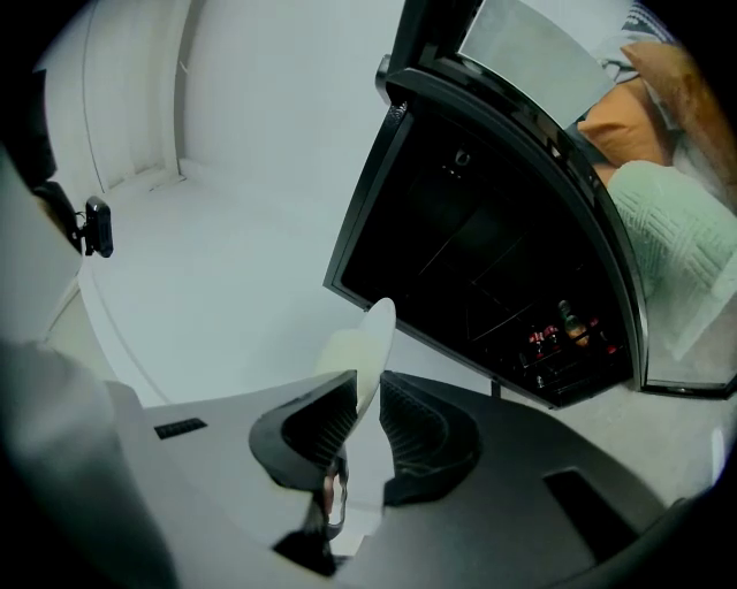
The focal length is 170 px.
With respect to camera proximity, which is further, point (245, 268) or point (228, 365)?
point (245, 268)

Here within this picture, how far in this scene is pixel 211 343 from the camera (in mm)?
431

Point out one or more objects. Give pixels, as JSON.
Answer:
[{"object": "plate", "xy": [370, 335]}]

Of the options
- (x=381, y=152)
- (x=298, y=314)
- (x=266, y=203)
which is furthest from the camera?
(x=266, y=203)

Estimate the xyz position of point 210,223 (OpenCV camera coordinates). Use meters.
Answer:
(-0.799, -0.335, 0.673)

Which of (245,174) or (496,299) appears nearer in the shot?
(496,299)

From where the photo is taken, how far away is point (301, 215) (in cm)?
78.5

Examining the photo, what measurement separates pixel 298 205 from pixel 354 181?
0.307 meters

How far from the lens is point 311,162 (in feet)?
2.008

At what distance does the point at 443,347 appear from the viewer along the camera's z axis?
345 millimetres

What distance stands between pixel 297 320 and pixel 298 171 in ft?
2.076

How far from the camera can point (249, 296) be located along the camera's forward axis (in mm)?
567

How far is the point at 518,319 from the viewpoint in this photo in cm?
46.8

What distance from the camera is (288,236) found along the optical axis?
2.611 feet

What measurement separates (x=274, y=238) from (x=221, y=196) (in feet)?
1.847

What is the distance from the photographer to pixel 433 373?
2.108ft

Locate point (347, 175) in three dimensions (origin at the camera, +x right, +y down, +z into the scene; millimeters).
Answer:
(-81, -450, 612)

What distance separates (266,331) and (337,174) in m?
0.647
